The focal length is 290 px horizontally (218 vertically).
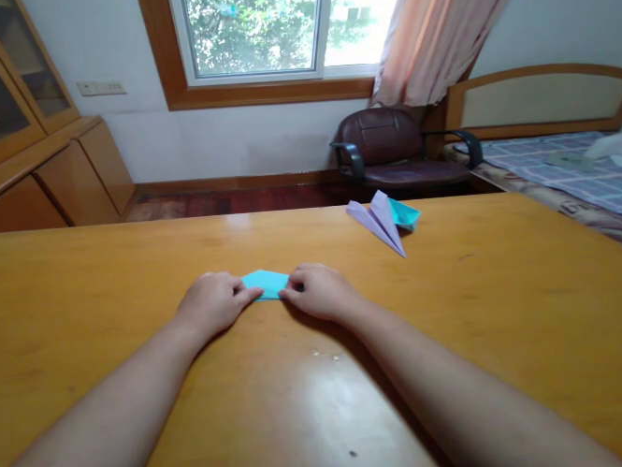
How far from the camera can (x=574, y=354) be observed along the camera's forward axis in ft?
1.483

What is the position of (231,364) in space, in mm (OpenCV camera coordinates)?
(-99, 207, 373)

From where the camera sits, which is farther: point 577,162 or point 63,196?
point 577,162

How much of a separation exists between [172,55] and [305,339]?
1661 mm

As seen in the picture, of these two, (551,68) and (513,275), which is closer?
(513,275)

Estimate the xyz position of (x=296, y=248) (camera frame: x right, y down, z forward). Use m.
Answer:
(-0.030, 0.034, 0.557)

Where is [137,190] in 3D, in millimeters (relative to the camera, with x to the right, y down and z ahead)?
(-1175, -377, 1762)

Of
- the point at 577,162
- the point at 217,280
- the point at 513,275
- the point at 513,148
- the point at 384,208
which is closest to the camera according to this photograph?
the point at 217,280

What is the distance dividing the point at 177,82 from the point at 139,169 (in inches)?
30.37

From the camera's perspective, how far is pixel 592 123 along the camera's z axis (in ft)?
6.688

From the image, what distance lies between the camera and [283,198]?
1.981 meters

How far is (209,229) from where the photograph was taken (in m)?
0.580

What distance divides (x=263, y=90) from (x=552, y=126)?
172.1cm

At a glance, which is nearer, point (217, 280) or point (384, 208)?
point (217, 280)

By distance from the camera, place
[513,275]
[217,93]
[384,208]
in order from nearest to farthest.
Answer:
1. [513,275]
2. [384,208]
3. [217,93]

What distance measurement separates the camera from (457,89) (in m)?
1.663

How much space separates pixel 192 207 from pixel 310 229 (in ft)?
4.724

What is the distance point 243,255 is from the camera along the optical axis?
1.735ft

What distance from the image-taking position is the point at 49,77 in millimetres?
1031

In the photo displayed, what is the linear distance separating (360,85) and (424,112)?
17.42 inches

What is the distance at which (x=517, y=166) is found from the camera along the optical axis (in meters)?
1.614

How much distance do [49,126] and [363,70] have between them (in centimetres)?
162.7

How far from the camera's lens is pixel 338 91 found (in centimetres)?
158.1
